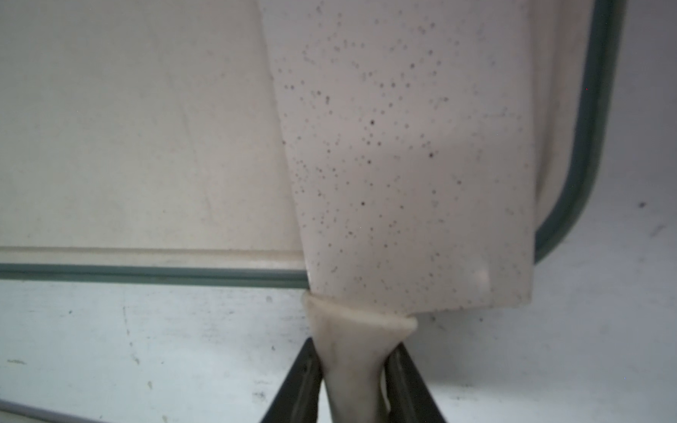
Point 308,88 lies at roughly 6.9 centimeters from the camera.
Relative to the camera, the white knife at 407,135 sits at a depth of 7.0 centimeters.
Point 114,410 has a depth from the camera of 12.6 centimeters.
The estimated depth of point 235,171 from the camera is 8.4 centimeters.
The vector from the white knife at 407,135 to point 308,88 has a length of 3.0 centimeters.
